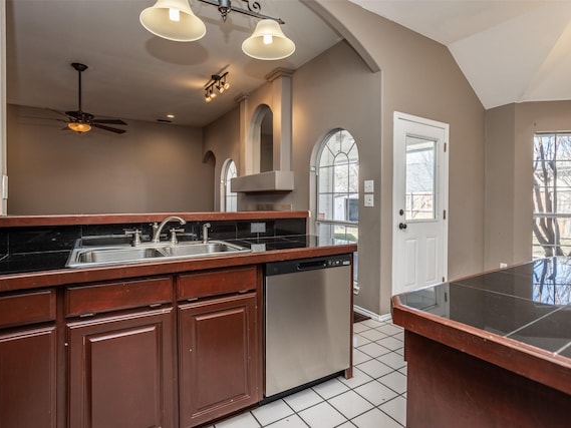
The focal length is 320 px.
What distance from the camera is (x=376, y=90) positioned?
9.86 feet

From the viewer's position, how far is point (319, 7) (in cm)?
268

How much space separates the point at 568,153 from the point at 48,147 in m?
8.41

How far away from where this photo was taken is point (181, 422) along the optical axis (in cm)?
152

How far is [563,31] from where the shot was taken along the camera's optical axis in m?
2.93

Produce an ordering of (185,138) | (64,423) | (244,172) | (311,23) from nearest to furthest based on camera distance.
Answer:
(64,423) < (311,23) < (244,172) < (185,138)

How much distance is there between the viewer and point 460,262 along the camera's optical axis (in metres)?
3.77

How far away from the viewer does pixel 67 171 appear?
21.1 feet

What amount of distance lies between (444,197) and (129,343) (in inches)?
132

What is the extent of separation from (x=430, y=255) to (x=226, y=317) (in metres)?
2.64

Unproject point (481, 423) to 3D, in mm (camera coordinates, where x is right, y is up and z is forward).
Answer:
(499, -534, 783)

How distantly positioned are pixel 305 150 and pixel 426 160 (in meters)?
1.44

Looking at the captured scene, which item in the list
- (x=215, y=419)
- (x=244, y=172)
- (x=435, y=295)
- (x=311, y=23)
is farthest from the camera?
(x=244, y=172)

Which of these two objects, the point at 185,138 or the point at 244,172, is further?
the point at 185,138

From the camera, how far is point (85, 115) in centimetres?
458

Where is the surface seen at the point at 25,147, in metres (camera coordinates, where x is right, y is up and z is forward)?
(-4.87, 1.24, 6.14)

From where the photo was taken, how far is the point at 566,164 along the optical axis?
3.67 metres

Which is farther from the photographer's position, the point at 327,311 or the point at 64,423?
the point at 327,311

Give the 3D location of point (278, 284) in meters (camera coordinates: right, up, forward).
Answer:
(-0.04, -0.39, 1.73)

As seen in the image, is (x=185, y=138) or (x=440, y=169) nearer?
(x=440, y=169)

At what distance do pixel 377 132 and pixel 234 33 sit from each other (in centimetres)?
188

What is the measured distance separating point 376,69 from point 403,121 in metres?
0.58

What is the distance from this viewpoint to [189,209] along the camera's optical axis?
7.57 metres
